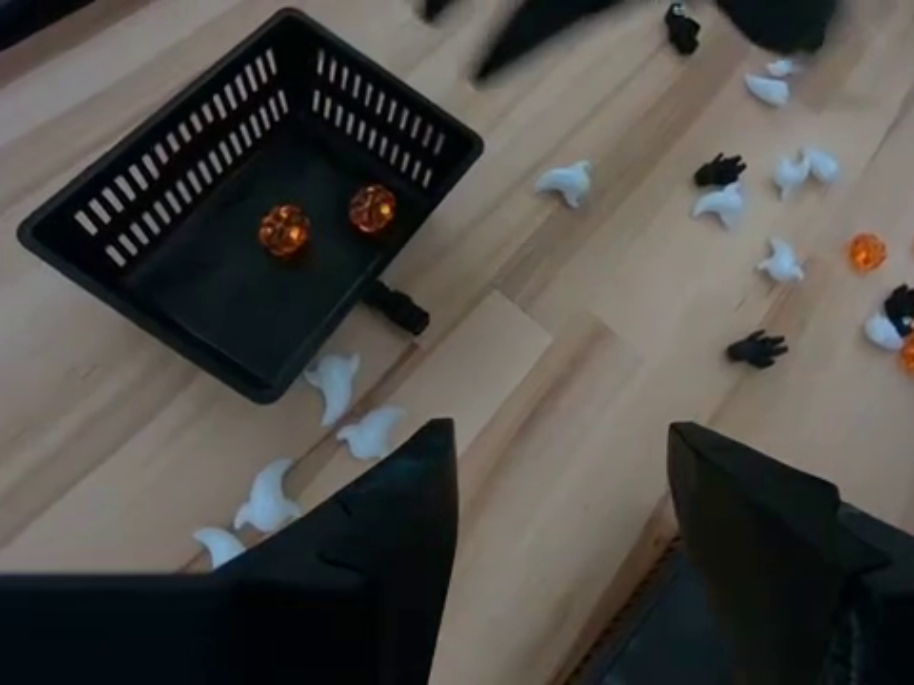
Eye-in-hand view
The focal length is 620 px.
Input: If you read the image row by row starting at the bottom edge, which of the orange rounded decoration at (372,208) or the white ghost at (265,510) comes up first?
Output: the white ghost
Input: Sliding the black basket at (296,126) straight sideways out of the frame, which way is the longer trip, left or right?
Output: right
Input: With pixel rows counted downward from the top edge, which has the larger row number, the orange rounded decoration or the white ghost?
Output: the white ghost
Input: If the goal is to get the white ghost nearer the photo's vertical midline, should I tap its left or right side?
Output: left
Input: Which gripper side, right or left, should face the white ghost for a sideways push, as the camera sees it?
Output: left
